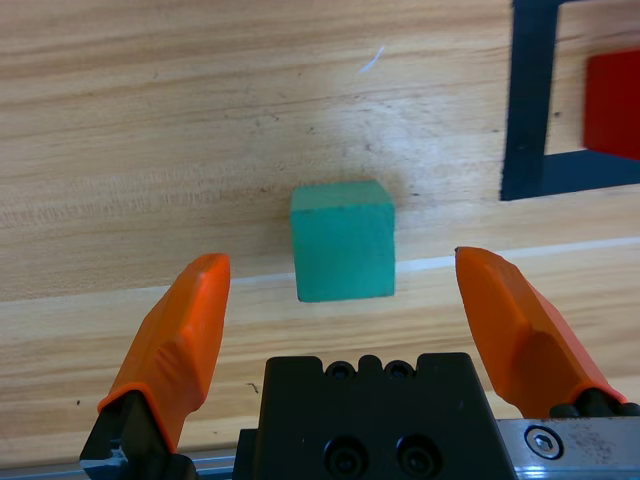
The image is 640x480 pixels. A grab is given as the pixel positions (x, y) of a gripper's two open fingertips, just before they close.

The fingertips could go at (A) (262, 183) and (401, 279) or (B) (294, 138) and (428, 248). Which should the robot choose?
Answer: A

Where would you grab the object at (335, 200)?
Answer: [[270, 233], [406, 225]]

